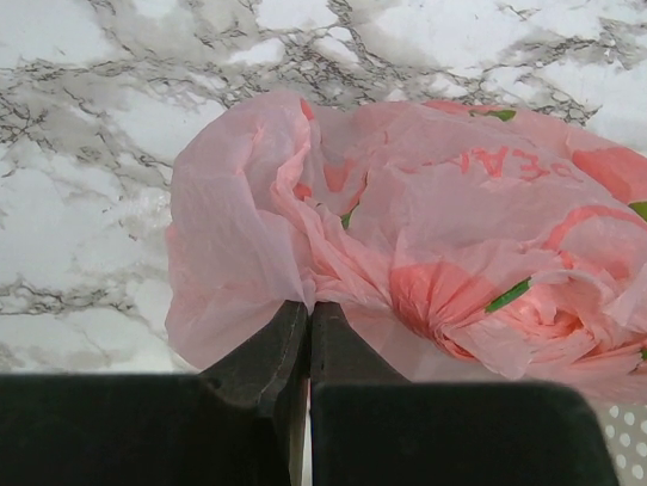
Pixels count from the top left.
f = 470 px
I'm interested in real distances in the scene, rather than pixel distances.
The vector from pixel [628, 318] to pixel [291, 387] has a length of 19 centimetres.
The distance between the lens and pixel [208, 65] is 33 centimetres.
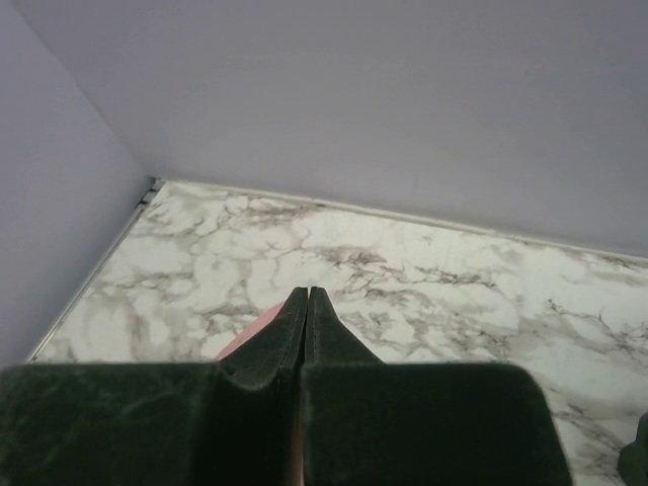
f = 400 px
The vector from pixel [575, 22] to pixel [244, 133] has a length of 41 centimetres.
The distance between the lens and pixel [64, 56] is 57 centimetres.
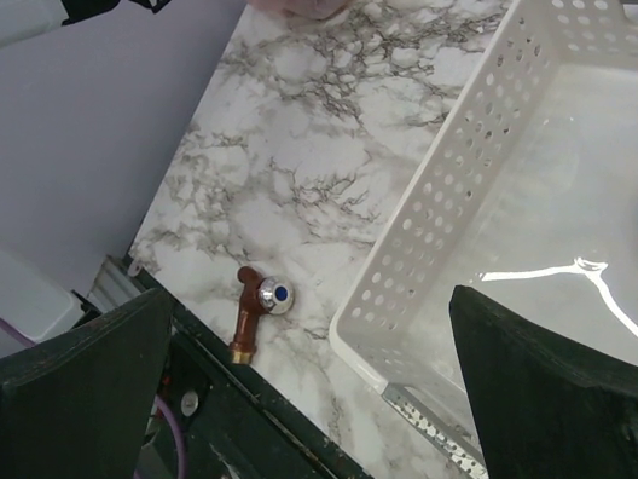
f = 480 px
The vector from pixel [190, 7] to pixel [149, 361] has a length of 78 centimetres.
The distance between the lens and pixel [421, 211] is 35 centimetres.
